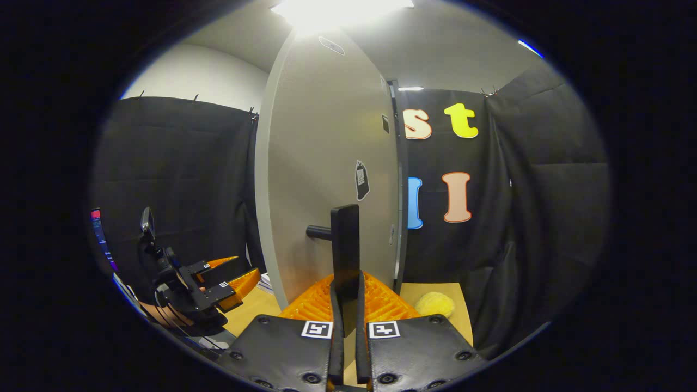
<question>Between the spot at pixel (x=454, y=160) and the spot at pixel (x=426, y=84), how far is it? Use cm. Format: JSON</question>
<answer>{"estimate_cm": 63.4}</answer>
<question>Give the depth of the spot at pixel (x=221, y=214) relative to the camera. Use cm. Format: JSON</question>
<answer>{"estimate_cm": 87.6}</answer>
<question>Range to the spot at pixel (x=454, y=160)? Use cm. Format: JSON</question>
<answer>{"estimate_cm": 79.3}</answer>
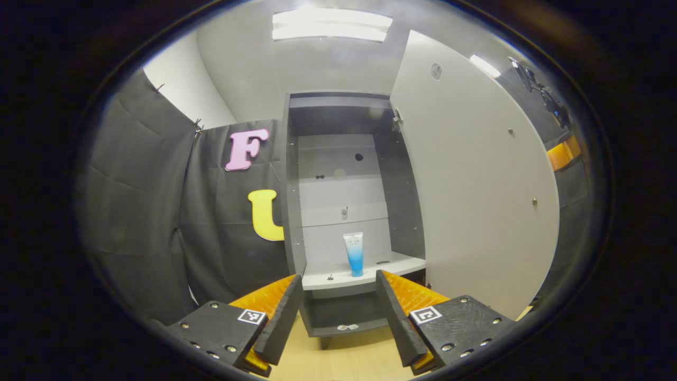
<question>Between the spot at pixel (x=410, y=200) and the spot at pixel (x=268, y=281), how far is it? Use cm. Format: JSON</question>
<answer>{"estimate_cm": 87.1}</answer>
<question>Give the depth of the spot at pixel (x=410, y=200) relative to the camera. Use cm. Format: JSON</question>
<answer>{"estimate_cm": 54.4}</answer>
<question>Range to the spot at pixel (x=377, y=230)? Use cm. Format: JSON</question>
<answer>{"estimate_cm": 71.4}</answer>
